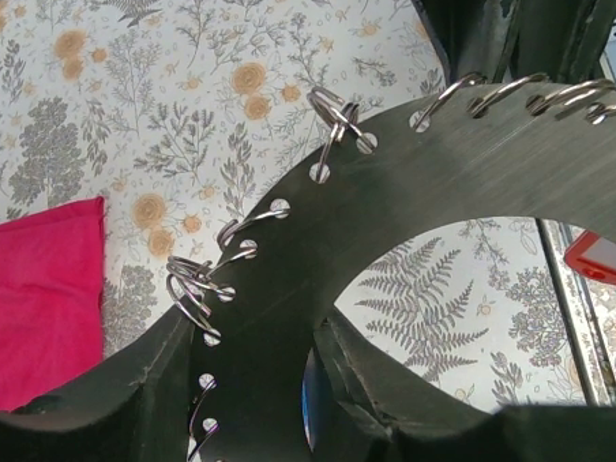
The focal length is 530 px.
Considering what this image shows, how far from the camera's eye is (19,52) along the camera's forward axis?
2.238 feet

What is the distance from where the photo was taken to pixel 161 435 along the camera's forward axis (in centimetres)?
8.9

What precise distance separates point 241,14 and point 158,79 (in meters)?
0.123

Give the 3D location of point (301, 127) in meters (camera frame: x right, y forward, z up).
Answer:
(-0.007, 0.551, 0.107)

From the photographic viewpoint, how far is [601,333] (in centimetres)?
43.4

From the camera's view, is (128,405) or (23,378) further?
(23,378)

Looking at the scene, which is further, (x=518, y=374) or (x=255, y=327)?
(x=518, y=374)

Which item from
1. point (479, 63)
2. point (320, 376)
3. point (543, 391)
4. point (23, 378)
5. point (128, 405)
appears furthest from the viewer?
point (23, 378)

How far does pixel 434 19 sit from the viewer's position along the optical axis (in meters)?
0.163

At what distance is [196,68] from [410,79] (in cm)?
24.2

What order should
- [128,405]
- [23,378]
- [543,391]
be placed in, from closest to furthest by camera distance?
[128,405], [543,391], [23,378]

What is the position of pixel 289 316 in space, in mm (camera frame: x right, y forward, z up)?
(-4, 117, -19)

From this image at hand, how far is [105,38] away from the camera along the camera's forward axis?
0.654 metres

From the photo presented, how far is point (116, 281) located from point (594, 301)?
0.442 m

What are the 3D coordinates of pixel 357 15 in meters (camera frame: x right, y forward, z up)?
(0.053, 0.582, 0.232)

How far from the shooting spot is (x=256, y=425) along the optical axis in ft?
0.396

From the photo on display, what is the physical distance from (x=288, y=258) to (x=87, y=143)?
56.4cm

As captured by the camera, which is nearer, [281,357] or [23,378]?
[281,357]

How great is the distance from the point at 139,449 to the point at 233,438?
51 mm

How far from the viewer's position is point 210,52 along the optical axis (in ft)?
1.999

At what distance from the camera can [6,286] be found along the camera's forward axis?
0.547m

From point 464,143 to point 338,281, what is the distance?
3.8cm

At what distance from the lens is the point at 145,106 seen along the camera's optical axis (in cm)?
60.5
